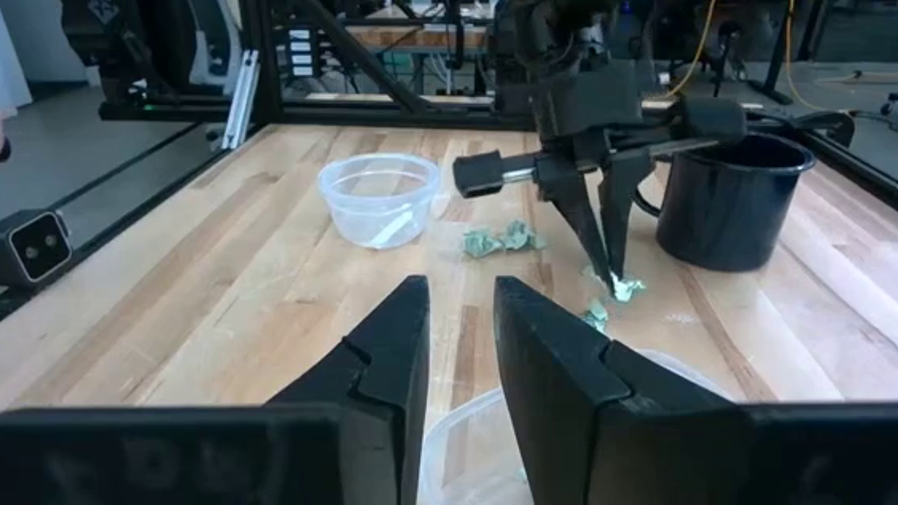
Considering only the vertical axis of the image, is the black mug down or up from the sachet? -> up
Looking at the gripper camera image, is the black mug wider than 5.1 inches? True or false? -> false
